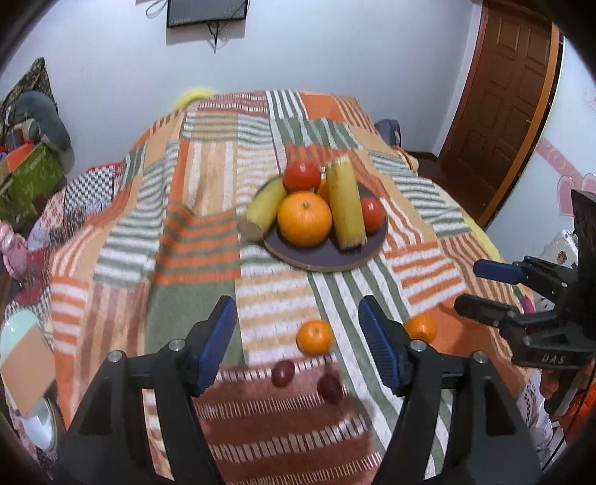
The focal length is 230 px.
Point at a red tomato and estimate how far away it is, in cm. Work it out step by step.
Location: (373, 213)
Edge pixels: (371, 196), (377, 231)
Size in the image = √((377 − 371)² + (231 − 196)²) = 36 px
Real size ≈ 4.7 cm
Distance from the camera = focal length × real size / size in the image = 230 × 4.7 / 36 = 30.0 cm
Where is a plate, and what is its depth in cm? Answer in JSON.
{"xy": [323, 258], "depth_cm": 27.4}
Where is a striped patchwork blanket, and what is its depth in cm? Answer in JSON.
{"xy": [137, 248], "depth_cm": 24.9}
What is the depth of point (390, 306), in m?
0.238
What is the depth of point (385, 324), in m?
0.086
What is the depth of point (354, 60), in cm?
108.8
